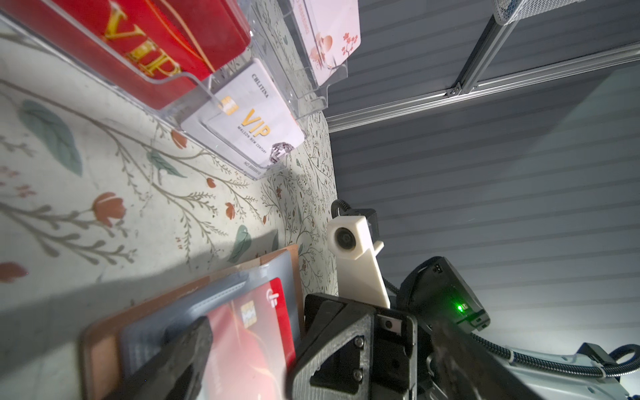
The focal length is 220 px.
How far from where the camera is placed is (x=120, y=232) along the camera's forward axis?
9.0 centimetres

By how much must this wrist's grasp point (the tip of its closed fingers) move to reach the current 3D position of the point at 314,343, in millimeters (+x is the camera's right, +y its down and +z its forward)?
(-3, 40, 59)

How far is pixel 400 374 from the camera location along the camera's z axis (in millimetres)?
172

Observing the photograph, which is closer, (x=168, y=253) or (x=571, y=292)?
(x=168, y=253)

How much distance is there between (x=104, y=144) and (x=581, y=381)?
0.474 meters

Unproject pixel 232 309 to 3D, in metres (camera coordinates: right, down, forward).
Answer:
(-0.044, 0.051, 0.112)

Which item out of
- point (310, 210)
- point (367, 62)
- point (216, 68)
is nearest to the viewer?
point (216, 68)

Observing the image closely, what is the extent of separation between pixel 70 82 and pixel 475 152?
859mm

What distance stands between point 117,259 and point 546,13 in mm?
823

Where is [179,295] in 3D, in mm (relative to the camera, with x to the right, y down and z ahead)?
(-68, 43, 108)

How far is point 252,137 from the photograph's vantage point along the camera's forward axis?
15.9 centimetres

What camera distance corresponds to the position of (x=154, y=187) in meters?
0.107

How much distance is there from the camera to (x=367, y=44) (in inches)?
20.57

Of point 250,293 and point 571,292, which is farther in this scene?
point 571,292

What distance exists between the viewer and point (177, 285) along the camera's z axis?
112 millimetres

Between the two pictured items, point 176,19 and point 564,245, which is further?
point 564,245

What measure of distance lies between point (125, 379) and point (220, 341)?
0.108ft

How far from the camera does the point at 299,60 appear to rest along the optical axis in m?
0.177

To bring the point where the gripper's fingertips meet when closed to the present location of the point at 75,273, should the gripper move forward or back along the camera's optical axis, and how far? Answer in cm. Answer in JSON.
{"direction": "back", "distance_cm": 1.9}

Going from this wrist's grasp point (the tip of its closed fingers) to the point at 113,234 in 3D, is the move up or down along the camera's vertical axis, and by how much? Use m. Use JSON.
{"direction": "up", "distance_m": 0.039}

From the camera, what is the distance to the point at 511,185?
673 mm

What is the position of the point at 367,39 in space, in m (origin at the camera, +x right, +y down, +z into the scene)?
(0.108, -0.341, 0.509)

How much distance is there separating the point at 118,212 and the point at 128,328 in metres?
0.042

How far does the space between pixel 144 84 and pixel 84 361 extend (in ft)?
0.322

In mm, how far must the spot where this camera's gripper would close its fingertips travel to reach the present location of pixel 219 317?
47

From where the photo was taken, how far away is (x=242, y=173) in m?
0.186

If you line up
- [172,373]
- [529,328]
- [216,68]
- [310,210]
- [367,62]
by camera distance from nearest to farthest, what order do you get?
[172,373] < [216,68] < [310,210] < [367,62] < [529,328]
